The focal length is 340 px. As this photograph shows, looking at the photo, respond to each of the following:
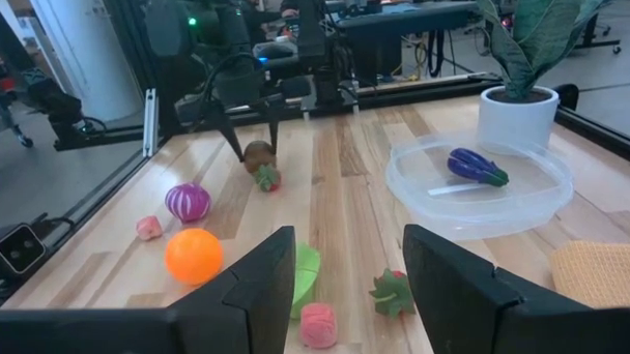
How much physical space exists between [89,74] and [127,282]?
422.8 centimetres

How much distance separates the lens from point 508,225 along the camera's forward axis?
299 mm

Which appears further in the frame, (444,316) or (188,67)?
(188,67)

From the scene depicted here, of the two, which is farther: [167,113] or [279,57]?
[279,57]

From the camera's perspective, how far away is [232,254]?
1.195 feet

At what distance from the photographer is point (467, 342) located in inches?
2.70

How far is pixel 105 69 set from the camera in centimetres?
376.1

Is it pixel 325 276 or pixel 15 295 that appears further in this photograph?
pixel 15 295

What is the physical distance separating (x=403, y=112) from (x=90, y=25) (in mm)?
4121

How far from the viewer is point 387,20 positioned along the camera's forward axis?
3.431ft

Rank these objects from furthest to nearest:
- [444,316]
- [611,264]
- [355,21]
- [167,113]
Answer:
[355,21], [167,113], [611,264], [444,316]

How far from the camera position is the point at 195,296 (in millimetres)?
62

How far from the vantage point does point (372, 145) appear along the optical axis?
563 mm

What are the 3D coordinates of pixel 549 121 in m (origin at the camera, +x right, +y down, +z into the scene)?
(0.315, -0.074, 0.446)

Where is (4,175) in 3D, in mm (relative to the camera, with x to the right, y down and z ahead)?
(-2496, -12, 2708)

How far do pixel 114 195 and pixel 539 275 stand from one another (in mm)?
571

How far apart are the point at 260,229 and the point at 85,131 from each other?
63.9cm

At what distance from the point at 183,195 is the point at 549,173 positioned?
42.1 cm

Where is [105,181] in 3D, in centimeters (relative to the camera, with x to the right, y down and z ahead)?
(-36.5, 0.8, 58.5)

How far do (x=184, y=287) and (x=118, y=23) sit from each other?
1.890 ft

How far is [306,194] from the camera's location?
1.489ft

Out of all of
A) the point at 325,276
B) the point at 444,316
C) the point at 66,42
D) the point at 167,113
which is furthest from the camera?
the point at 66,42

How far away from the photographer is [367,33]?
1.056 metres
